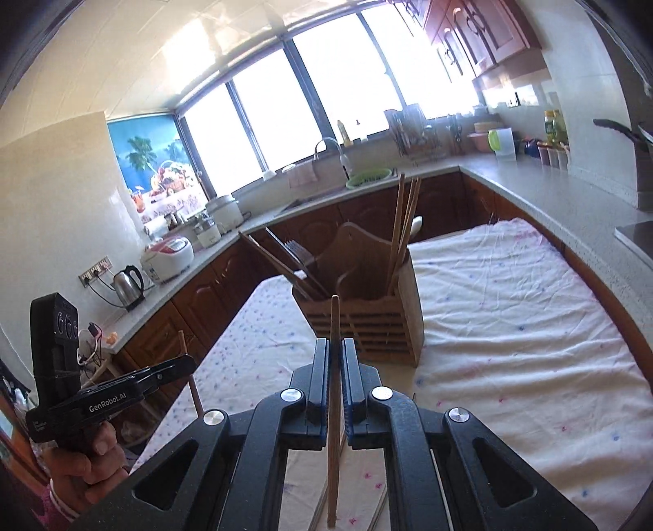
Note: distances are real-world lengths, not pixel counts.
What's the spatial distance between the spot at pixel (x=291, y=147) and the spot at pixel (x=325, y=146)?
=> 34 centimetres
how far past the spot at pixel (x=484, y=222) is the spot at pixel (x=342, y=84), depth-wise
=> 62 centimetres
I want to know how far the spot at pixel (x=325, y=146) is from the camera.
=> 180 centimetres
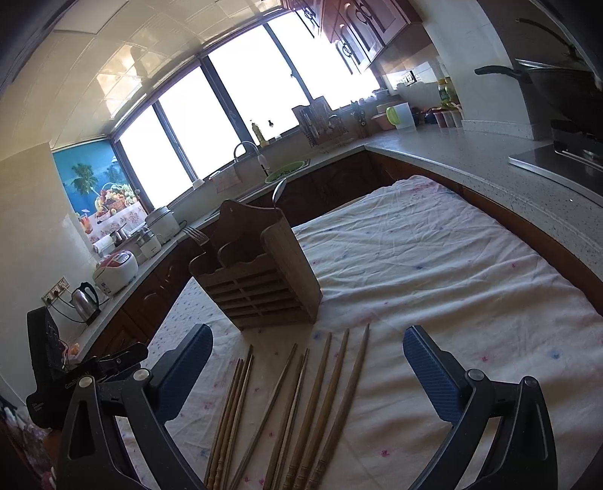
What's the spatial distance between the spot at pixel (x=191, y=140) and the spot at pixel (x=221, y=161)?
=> 40 centimetres
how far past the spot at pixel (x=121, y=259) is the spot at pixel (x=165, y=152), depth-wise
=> 79 centimetres
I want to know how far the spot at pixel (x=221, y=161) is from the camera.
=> 195 centimetres
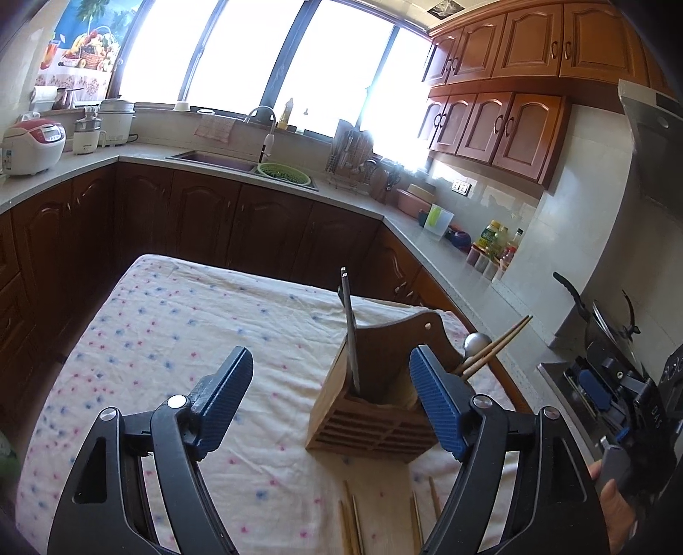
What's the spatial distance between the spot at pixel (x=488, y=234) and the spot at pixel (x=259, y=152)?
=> 143 centimetres
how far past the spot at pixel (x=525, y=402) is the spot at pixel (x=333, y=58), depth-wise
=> 100 centimetres
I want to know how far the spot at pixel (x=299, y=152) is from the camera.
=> 156 centimetres
